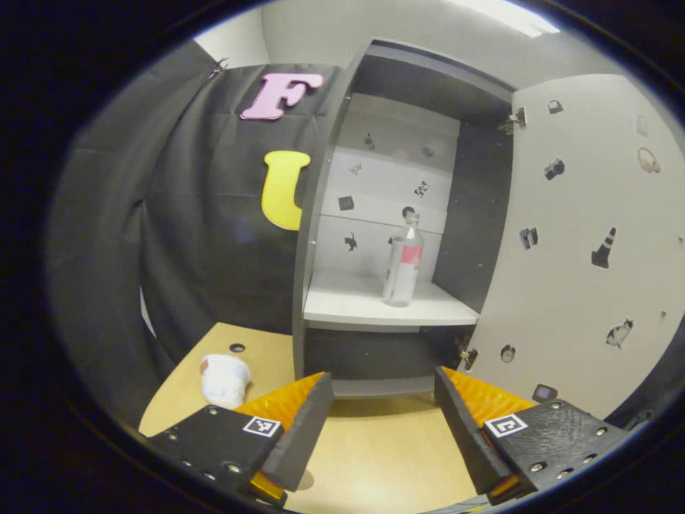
| the dark grey cabinet near column 384, row 214 vs pixel column 256, row 308 nearer | the dark grey cabinet near column 384, row 214 |
| camera-to-pixel column 369, row 252 distance | 64.0 centimeters |
| less depth (pixel column 446, row 310 vs pixel column 243, row 295) | pixel column 446, row 310 |
| distance between pixel column 446, row 310 and the dark grey cabinet near column 384, row 214 | 33.9 centimeters |
| farther one between pixel column 290, row 151 and pixel column 445, row 402 | pixel column 290, row 151 |
